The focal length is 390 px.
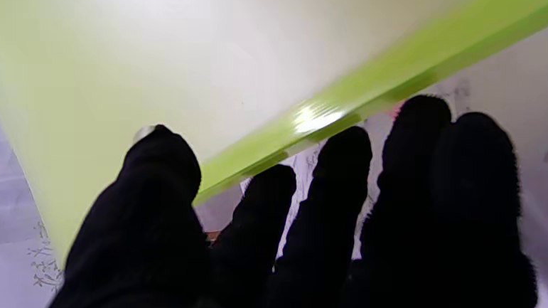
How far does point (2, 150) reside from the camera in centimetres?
60.3

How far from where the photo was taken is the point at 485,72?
18.1 centimetres

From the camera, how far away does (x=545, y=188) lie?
0.540 feet

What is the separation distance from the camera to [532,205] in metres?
0.17

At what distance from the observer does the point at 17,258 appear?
544mm

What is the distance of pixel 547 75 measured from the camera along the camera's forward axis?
156mm
